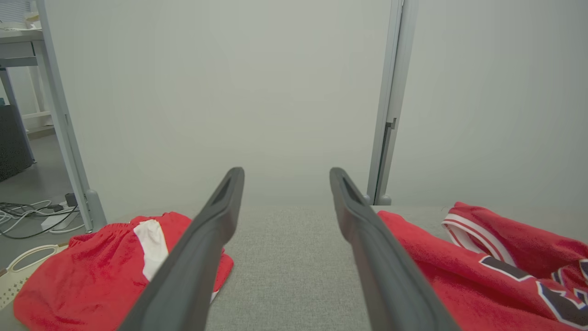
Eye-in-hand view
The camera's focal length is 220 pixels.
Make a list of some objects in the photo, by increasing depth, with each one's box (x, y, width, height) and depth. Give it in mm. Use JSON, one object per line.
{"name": "red sports jersey", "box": [379, 204, 209, 127], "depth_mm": 200}
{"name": "red sports jersey", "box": [14, 212, 219, 119], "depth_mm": 258}
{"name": "white power strip", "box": [41, 205, 36, 25], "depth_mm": 941}

